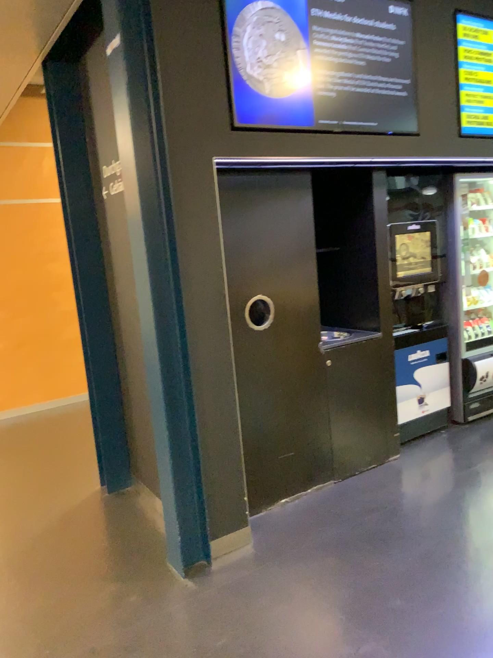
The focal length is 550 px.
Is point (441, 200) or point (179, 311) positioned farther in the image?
point (441, 200)

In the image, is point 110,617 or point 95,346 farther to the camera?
point 95,346

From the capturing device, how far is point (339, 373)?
328cm

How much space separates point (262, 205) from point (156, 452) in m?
1.37

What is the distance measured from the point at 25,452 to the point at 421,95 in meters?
3.67

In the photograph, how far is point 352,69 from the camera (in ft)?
9.50

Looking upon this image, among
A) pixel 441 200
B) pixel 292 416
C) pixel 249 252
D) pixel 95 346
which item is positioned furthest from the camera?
pixel 441 200

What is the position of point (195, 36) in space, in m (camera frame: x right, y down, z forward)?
(-0.22, -1.25, 2.38)

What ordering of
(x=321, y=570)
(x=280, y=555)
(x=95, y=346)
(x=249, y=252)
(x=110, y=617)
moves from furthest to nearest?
1. (x=95, y=346)
2. (x=249, y=252)
3. (x=280, y=555)
4. (x=321, y=570)
5. (x=110, y=617)

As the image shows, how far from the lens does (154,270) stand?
233 centimetres

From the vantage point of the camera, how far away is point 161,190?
2.32 meters

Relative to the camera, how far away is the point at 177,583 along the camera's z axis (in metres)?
2.43

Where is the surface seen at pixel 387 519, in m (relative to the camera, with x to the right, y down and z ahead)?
(0.73, 1.01, 2.80)

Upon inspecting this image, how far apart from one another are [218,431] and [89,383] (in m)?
1.20

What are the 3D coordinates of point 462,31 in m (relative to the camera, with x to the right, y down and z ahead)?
(1.33, -1.78, 3.34)

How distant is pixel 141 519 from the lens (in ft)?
9.93

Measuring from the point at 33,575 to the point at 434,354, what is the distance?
2.85 m

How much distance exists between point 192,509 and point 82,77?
2.38m

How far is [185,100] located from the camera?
2357 mm

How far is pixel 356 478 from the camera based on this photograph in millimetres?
3312

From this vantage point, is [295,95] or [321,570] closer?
[321,570]

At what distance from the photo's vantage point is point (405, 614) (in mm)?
2092

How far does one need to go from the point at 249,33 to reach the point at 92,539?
2.65 metres
